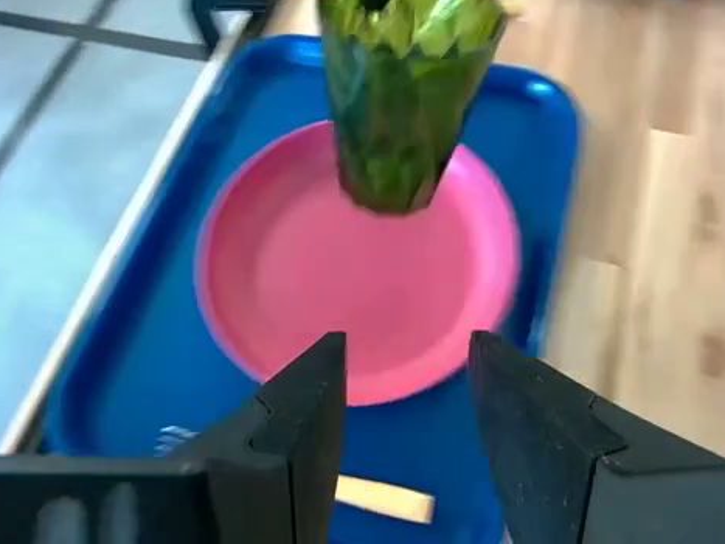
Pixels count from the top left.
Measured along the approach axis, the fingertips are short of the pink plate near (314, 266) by 31 centimeters.
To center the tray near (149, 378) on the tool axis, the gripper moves 19 centimeters to the left and 17 centimeters down.
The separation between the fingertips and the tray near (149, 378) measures 37 centimeters.
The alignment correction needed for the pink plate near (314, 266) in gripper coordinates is 6 centimeters to the left and 9 centimeters down.
